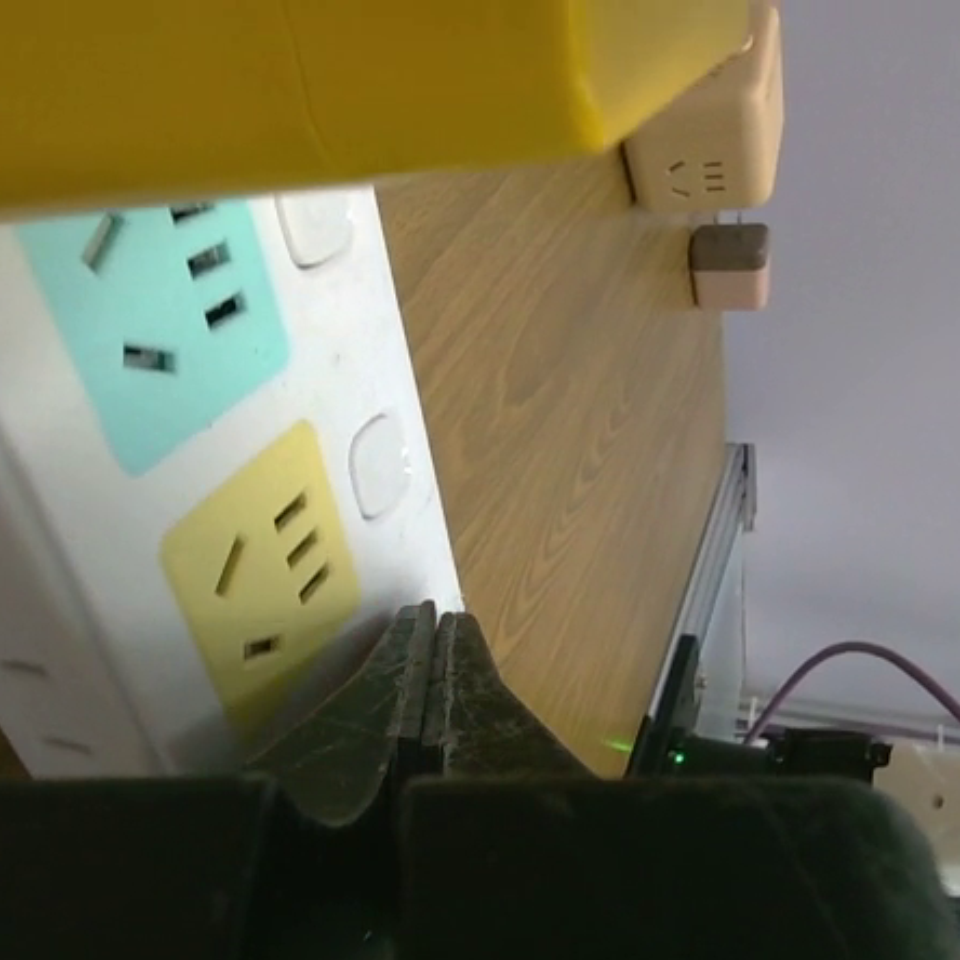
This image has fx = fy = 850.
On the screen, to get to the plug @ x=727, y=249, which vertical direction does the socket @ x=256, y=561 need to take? up
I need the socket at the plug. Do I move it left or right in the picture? right
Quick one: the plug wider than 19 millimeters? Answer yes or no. yes
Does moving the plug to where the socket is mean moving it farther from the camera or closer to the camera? closer
